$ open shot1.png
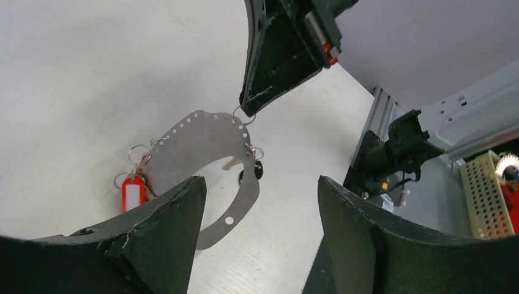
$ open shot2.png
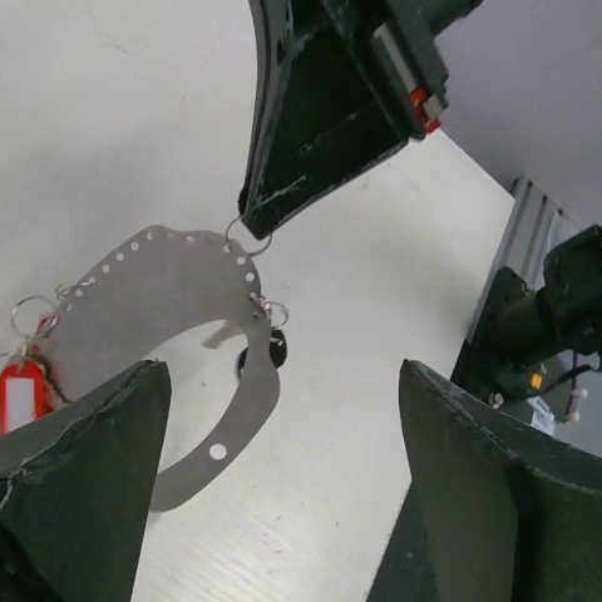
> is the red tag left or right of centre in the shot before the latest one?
left
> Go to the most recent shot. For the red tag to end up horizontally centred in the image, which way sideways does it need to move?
right
